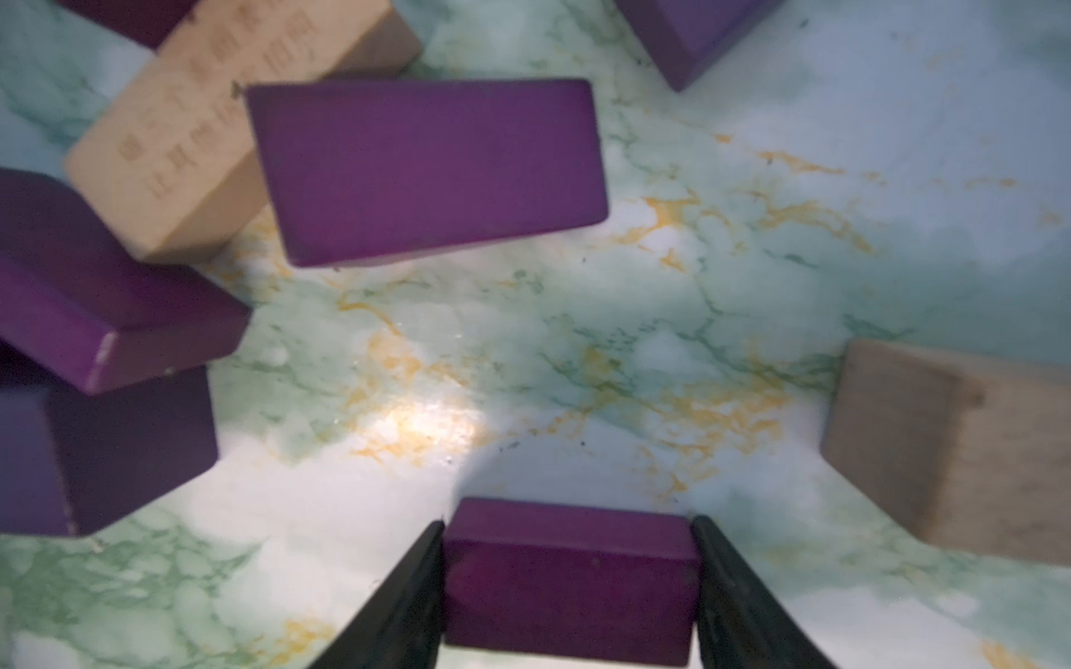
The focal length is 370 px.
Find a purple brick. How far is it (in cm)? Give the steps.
Position in the image: (403, 168)
Edge pixels: (265, 177), (600, 153)
Apparent size = √((600 - 265)² + (177 - 153)²) = 336 px
Real size ≈ 6.3 cm
Depth = focal length · real size / apparent size = 370 · 6.3 / 336 = 6.9 cm
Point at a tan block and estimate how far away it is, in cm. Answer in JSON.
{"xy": [950, 428], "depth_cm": 6.7}
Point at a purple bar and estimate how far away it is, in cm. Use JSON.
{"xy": [117, 321], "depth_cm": 6.8}
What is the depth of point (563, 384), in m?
0.10
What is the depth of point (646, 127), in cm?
8.6
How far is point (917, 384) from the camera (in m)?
0.07
